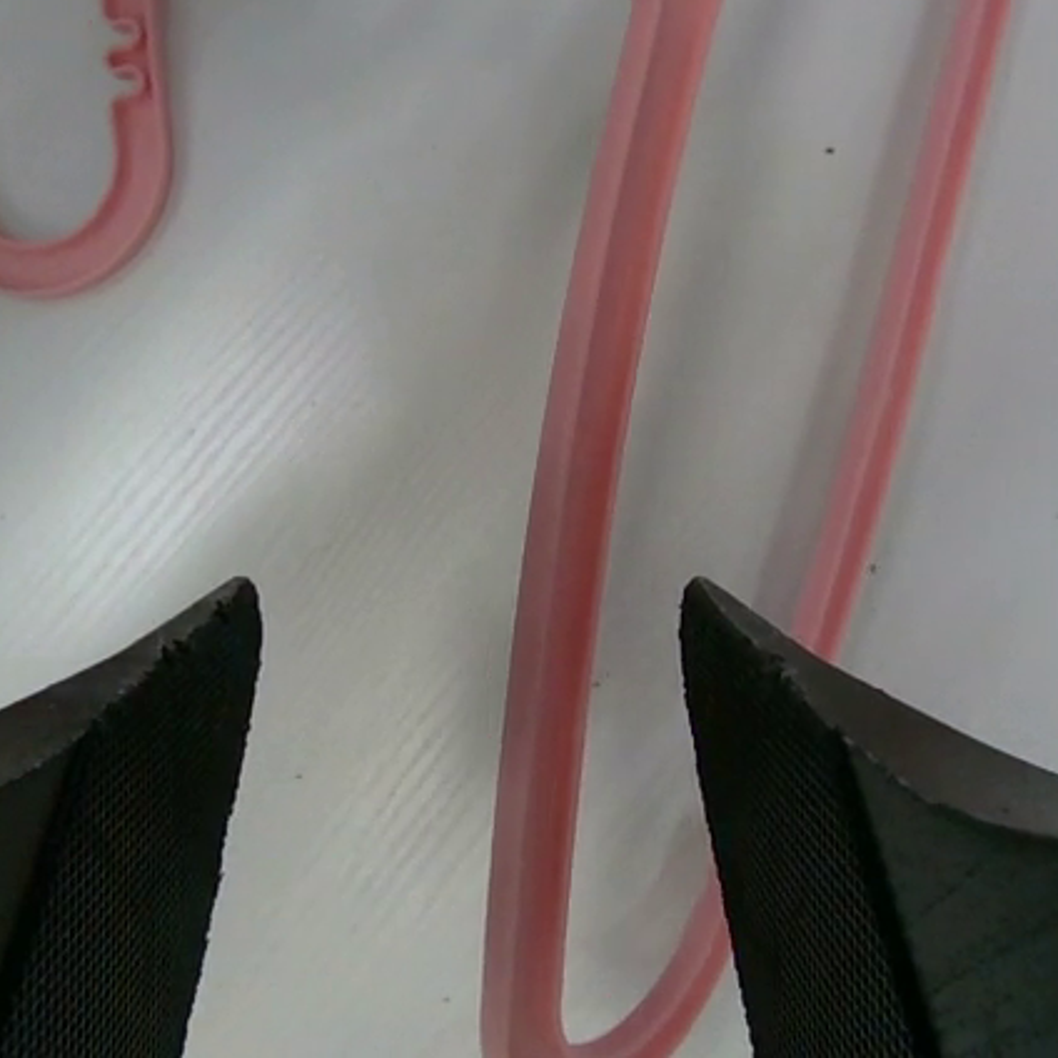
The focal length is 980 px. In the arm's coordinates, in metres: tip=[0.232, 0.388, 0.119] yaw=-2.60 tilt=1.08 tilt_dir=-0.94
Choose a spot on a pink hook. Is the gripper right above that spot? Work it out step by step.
Pink hook: at (61, 265)
Where the gripper would land: (535, 626)
Offset right in the image ≈ -0.139 m
Offset up in the image ≈ 0.103 m
Image right, in the arm's axes = (cos(yaw), sin(yaw)) = (cos(-2.60), sin(-2.60)) = (-0.857, -0.516)
Image up, in the arm's axes = (-sin(yaw), cos(yaw)) = (0.516, -0.857)
Move = offset right · image right + offset up · image up = -0.139 · (-0.857, -0.516) + 0.103 · (0.516, -0.857) = (0.172, -0.017) m
Goal = tip + move = (0.232, 0.388) + (0.172, -0.017) = (0.404, 0.371) m
Length of the move = √(0.172² + (-0.017)²) = 0.173 m
Lined up (within 0.02 m)? 0.173 ≥ 0.02, so no
